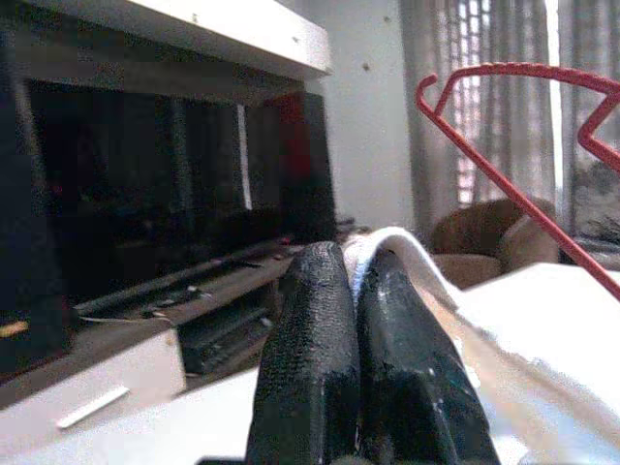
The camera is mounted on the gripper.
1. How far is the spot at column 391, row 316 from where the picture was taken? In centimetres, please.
Approximately 6.8cm.
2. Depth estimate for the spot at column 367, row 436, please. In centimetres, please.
Approximately 6.2cm.
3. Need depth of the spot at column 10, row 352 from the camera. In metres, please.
Approximately 0.858m.
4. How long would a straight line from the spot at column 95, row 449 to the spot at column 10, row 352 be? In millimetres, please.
Approximately 595mm.
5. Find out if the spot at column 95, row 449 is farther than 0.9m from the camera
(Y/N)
N.
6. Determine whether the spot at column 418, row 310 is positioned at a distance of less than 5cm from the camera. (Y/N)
N.
